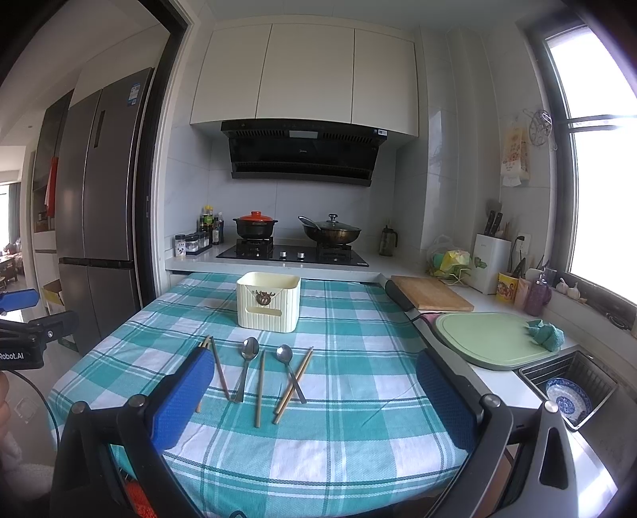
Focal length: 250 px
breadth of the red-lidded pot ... 0.20 m
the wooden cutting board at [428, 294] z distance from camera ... 0.77 m
